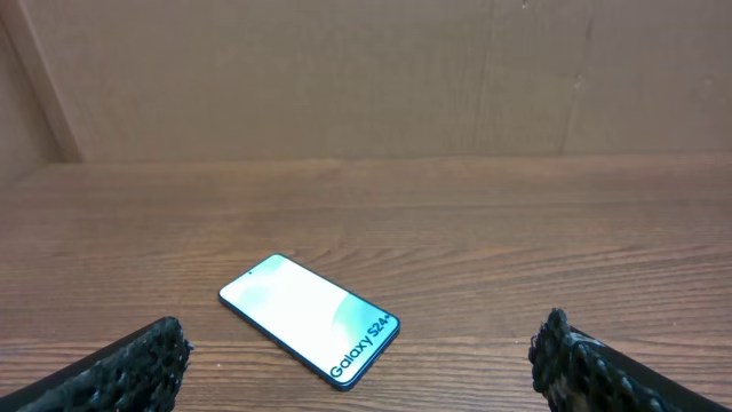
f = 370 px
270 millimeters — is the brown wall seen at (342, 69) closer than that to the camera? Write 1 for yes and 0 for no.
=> 0
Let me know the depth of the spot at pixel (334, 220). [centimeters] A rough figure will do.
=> 45
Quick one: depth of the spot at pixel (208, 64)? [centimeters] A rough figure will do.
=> 55
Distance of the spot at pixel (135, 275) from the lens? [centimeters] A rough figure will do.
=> 37
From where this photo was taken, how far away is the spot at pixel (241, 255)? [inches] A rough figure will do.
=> 16
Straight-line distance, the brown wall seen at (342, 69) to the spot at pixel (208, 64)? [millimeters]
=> 200
